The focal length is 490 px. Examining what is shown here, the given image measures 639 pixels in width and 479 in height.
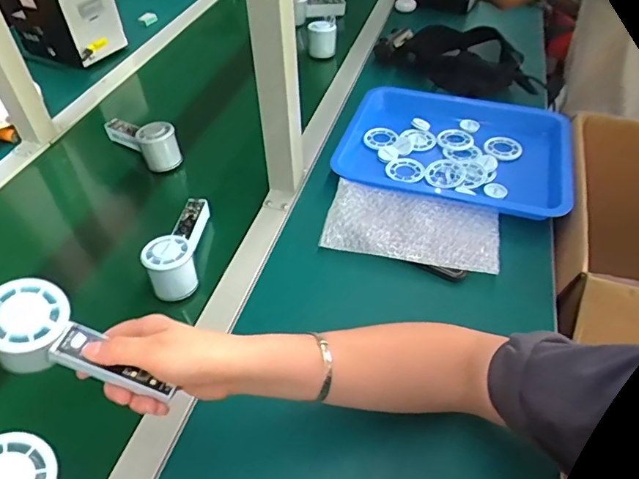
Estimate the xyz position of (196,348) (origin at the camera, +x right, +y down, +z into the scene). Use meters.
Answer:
(-0.093, 0.083, 0.372)

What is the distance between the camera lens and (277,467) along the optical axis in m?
0.435

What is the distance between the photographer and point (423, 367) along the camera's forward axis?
1.391 feet

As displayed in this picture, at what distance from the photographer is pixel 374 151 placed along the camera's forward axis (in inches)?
31.21

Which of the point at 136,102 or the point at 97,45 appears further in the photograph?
the point at 136,102

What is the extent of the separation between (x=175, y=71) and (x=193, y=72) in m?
0.106

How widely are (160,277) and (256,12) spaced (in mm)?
317

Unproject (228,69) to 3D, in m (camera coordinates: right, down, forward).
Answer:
(-0.271, -0.506, 1.454)

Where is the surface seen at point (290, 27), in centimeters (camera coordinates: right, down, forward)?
(-3.2, -23.8, 55.0)

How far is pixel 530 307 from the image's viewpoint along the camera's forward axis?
0.607 metres

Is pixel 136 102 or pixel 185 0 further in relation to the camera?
pixel 185 0

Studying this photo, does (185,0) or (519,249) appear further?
(185,0)

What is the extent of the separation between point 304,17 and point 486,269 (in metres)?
0.811

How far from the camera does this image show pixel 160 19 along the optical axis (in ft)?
3.858

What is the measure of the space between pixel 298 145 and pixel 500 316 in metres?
0.343

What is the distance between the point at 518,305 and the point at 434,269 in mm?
114

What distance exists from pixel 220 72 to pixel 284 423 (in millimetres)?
1315

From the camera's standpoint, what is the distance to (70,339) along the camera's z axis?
1.236 ft

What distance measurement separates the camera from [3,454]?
0.328 m

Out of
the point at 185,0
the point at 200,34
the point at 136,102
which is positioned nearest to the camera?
the point at 136,102

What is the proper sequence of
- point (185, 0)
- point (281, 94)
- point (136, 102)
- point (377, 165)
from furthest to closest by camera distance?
1. point (185, 0)
2. point (136, 102)
3. point (377, 165)
4. point (281, 94)

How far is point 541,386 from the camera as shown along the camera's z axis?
35.3cm

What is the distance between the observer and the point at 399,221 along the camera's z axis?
0.652 m
